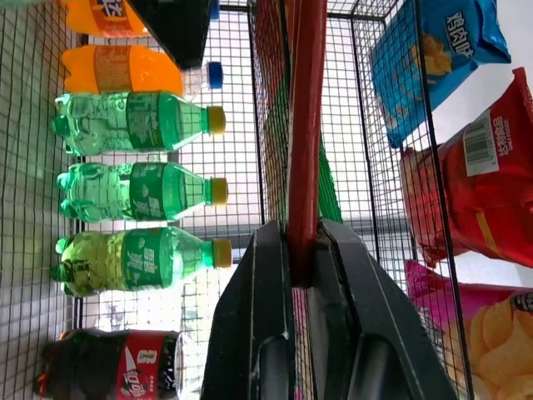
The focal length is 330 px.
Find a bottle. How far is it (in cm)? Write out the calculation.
Location: (125, 121)
Edges: (52, 125), (225, 119)
Size in pixels = √((225 - 52)² + (125 - 119)²) = 173 px
Physical size ≈ 16.3 cm
Depth = focal length × physical size / size in pixels = 330 × 16.3 / 173 = 31.1 cm
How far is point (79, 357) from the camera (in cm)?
27.8
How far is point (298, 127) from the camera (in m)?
0.082
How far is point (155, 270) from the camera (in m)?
0.299
